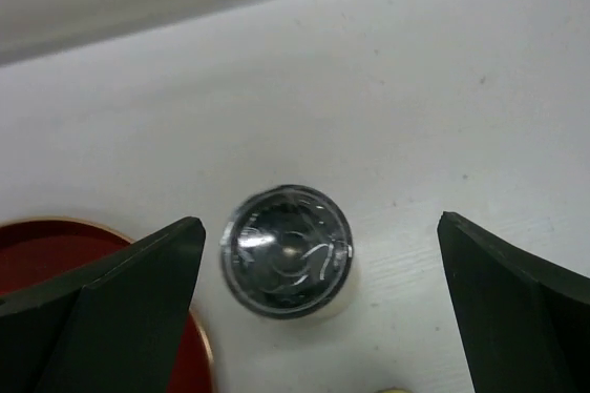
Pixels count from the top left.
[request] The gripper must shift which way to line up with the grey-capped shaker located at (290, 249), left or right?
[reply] left
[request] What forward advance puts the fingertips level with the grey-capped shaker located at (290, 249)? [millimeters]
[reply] 15
